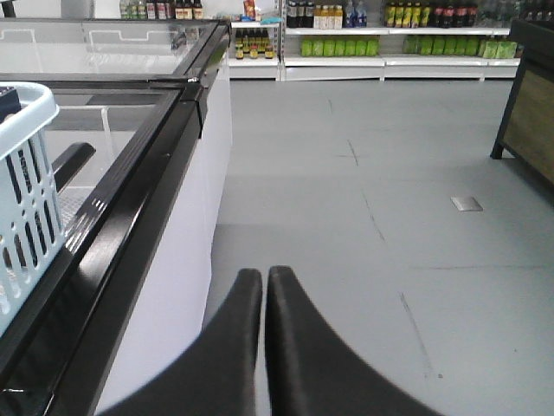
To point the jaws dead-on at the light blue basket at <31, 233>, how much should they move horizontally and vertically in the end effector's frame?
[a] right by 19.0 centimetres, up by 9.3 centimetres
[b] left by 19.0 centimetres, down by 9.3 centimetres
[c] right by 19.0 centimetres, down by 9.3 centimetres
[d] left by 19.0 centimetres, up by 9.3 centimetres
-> [b] left by 19.0 centimetres, down by 9.3 centimetres
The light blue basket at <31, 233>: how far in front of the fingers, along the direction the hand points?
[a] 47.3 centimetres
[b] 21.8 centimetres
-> [b] 21.8 centimetres
